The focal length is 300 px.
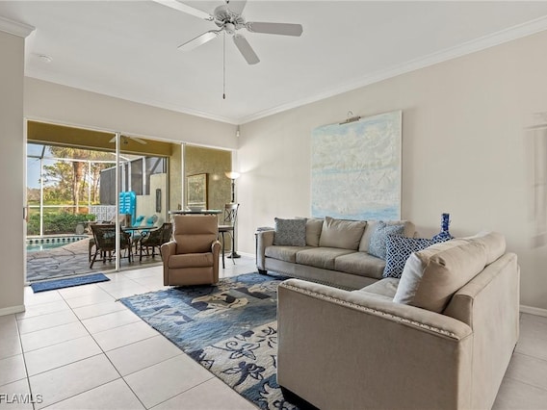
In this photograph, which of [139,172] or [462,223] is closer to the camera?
[462,223]

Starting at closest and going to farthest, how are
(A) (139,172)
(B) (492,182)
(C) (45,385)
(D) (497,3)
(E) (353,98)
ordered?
1. (C) (45,385)
2. (D) (497,3)
3. (B) (492,182)
4. (E) (353,98)
5. (A) (139,172)

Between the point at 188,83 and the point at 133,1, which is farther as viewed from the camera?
the point at 188,83

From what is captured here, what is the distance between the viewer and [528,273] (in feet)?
10.0

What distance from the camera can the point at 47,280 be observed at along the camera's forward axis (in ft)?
14.6

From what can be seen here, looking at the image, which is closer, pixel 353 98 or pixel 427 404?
pixel 427 404

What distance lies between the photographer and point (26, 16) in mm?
3078

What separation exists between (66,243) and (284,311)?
4.76 meters

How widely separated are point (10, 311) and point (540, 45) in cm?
613

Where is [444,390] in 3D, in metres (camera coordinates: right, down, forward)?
(0.63, 0.68, 1.07)

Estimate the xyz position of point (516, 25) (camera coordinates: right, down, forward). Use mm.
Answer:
(2544, -1877, 3019)

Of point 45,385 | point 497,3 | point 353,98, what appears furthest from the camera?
point 353,98

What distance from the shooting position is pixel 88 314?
3153 mm

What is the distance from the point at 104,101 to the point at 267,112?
2.82 metres

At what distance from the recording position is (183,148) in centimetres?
594

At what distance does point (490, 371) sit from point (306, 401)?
0.93 metres

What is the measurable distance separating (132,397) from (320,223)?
3374mm

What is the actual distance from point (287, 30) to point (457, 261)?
2.26m

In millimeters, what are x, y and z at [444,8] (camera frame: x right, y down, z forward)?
(1629, -1874, 2773)

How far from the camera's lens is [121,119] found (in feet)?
16.7

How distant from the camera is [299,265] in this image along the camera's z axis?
413cm

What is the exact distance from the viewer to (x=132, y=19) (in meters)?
3.05

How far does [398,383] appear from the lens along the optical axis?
1199mm
